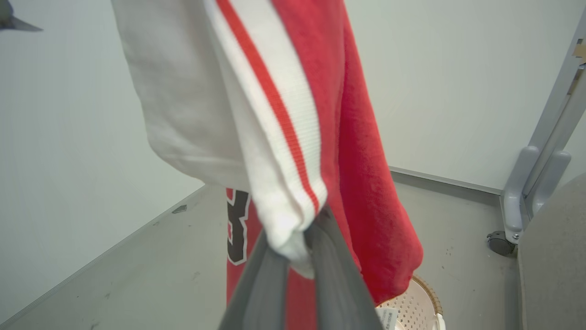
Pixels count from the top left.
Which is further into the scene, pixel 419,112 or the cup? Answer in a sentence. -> I don't see the cup anywhere in the frame.
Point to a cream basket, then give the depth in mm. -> 412,307, 413 millimeters
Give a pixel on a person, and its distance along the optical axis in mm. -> I can't spot any person.
